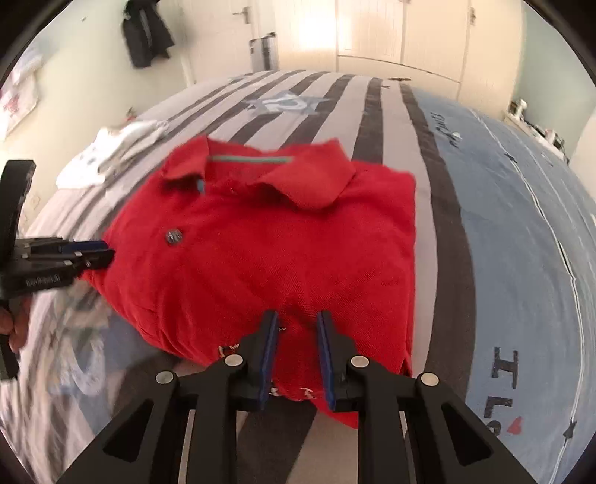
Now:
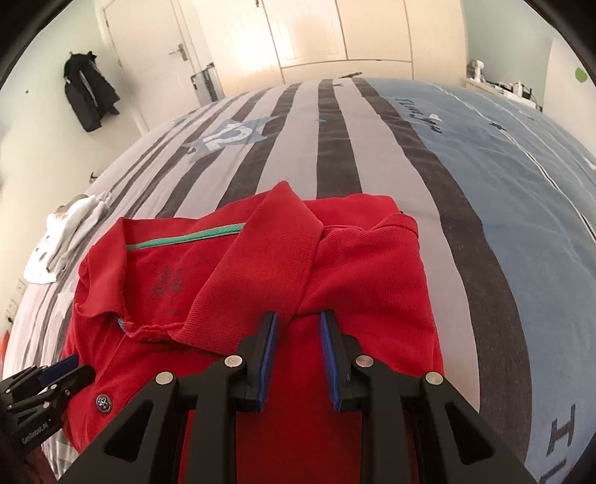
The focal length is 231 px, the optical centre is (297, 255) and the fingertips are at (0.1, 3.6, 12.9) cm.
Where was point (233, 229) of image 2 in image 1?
[293, 159]
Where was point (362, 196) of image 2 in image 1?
[382, 166]
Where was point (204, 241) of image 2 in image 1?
[269, 163]
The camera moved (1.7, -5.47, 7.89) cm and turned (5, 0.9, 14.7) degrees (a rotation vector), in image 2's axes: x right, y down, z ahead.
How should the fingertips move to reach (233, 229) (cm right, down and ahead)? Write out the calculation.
Same point in image 1: (293, 159)
Lens distortion: too large to triangulate
Depth by eye: about 16.0 cm
Right of the camera = (x - centre x) * depth / focal length = (233 - 297) * 16.0 / 231 = -4.4 cm
Down from the camera = (y - centre y) * depth / focal length = (229 - 255) * 16.0 / 231 = -1.8 cm
Offset = (right, down, depth) - fingertips = (-4.4, -1.8, 16.0) - (0.1, 3.6, 12.9) = (-4.5, -5.4, 3.1) cm
Between the fingers? no
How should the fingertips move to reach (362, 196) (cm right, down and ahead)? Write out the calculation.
Same point in image 1: (382, 166)
Lens distortion: too large to triangulate
Depth by eye: about 16.8 cm
Right of the camera: about 5.0 cm
Down from the camera: about -4.5 cm
Offset = (right, down, depth) - fingertips = (5.0, -4.5, 16.8) - (0.1, 3.6, 12.9) = (4.9, -8.1, 3.9) cm
Between the fingers? no
